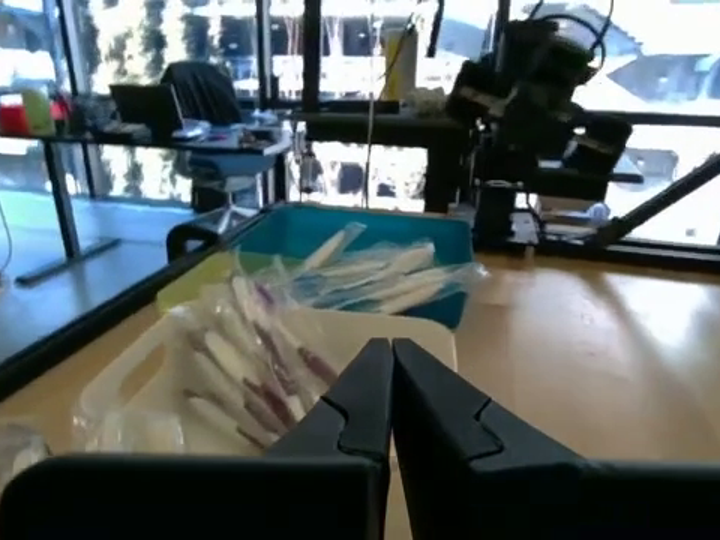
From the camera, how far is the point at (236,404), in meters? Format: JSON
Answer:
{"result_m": 0.311}
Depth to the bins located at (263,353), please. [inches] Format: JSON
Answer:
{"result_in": 12.2}
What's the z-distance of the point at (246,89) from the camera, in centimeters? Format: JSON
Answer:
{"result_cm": 355.0}
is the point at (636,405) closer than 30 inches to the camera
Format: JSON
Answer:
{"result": true}
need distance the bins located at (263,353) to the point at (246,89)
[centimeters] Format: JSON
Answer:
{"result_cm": 360.8}
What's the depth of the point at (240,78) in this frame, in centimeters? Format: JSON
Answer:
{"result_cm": 352.9}
